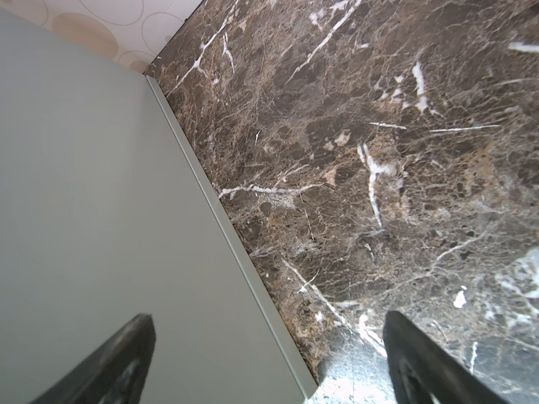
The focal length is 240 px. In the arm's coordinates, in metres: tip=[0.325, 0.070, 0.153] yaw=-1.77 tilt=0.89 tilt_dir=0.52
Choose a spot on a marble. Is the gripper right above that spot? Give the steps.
Marble: at (393, 113)
Where the gripper would land: (370, 273)
Error right in the image: about 0.027 m
Error up in the image: about 0.127 m
Image right, in the arm's axes = (cos(yaw), sin(yaw)) = (cos(-1.77), sin(-1.77)) = (-0.198, -0.980)
Image up, in the arm's axes = (-sin(yaw), cos(yaw)) = (0.980, -0.198)
Move = error right * image right + error up * image up = 0.027 * (-0.198, -0.980) + 0.127 * (0.980, -0.198) = (0.119, -0.052) m
Target = tip + move = (0.325, 0.070) + (0.119, -0.052) = (0.444, 0.018) m
Distance to move = sqrt(0.119^2 + (-0.052)^2) = 0.130 m
Lined up (within 0.02 m)? 0.130 >= 0.02, so no
